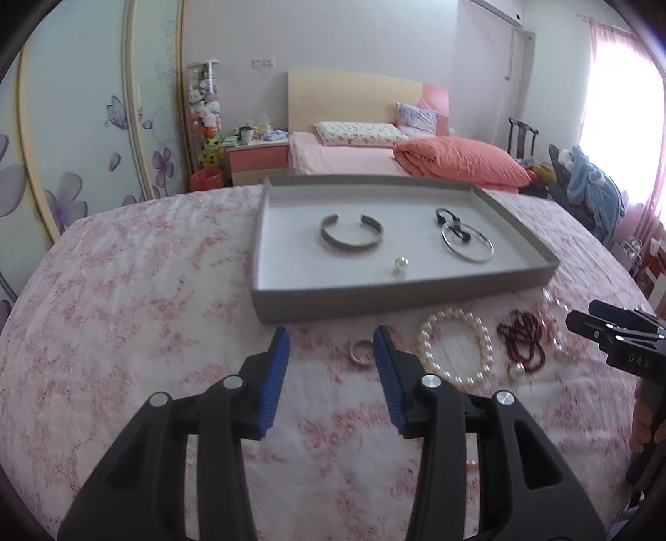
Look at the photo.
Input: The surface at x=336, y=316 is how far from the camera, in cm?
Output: Approximately 18.9 centimetres
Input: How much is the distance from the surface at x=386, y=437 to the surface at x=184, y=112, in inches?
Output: Approximately 91.4 inches
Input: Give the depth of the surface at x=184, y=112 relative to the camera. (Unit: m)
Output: Approximately 1.521 metres
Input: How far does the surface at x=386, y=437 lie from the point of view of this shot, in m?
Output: Approximately 0.125 metres
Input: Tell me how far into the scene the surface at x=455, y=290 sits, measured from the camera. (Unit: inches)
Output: Approximately 7.5 inches
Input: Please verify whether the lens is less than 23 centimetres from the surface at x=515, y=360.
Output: Yes
